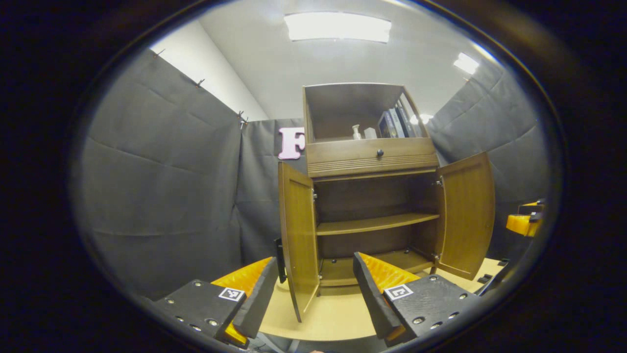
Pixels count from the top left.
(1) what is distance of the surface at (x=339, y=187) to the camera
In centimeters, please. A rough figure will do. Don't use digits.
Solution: ninety-two centimetres
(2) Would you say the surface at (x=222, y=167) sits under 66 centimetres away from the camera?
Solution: nope
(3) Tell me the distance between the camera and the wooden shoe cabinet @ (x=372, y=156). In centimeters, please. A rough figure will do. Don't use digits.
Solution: sixty-one centimetres
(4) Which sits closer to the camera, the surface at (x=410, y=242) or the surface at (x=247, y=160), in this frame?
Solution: the surface at (x=410, y=242)
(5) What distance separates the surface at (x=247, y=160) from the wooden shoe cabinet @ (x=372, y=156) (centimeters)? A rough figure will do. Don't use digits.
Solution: one hundred ten centimetres
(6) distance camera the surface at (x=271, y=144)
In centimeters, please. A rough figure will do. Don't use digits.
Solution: one hundred forty-one centimetres
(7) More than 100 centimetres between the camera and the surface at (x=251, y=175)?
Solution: yep
